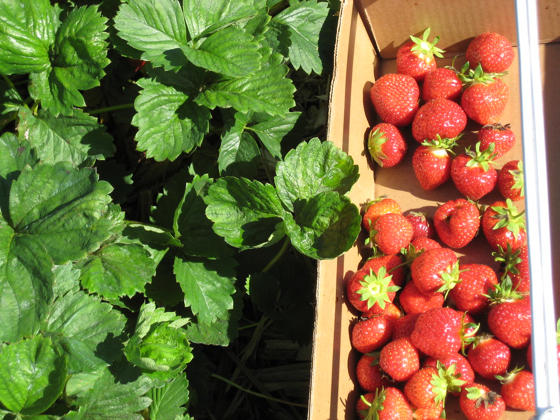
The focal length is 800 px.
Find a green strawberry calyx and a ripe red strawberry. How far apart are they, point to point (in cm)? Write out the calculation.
Green strawberry calyx: pixel (377, 287), depth: about 51.8 cm
Ripe red strawberry: pixel (509, 316), depth: about 49.7 cm
Offset across the image: about 8.1 cm
Depth offset = 51.8 - 49.7 = 2.1 cm
Total distance = sqrt(offset across the image^2 + depth offset^2) = sqrt(8.1^2 + 2.1^2) = 8.4 cm
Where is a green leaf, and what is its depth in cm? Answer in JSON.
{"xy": [73, 62], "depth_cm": 50.6}
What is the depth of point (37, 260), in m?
0.448
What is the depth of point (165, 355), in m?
0.486
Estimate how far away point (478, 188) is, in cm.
54.6
